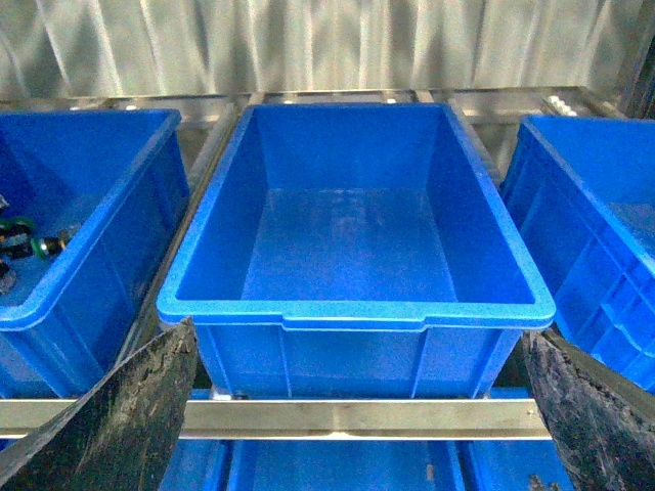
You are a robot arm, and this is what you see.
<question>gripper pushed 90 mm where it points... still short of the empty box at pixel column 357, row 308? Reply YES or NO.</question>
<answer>YES.</answer>
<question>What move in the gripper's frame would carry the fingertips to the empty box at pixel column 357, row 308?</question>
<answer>Right: 17 mm; down: 149 mm; forward: 201 mm.</answer>
